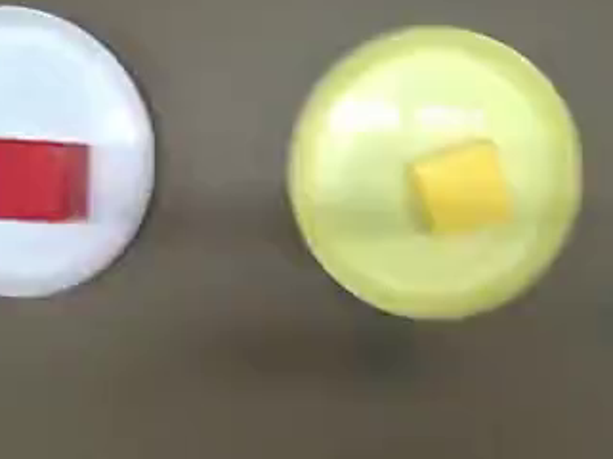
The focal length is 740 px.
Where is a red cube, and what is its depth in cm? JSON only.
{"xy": [33, 176], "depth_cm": 43.5}
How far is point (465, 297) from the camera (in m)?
0.492
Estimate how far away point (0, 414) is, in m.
0.518
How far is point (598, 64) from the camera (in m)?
0.480
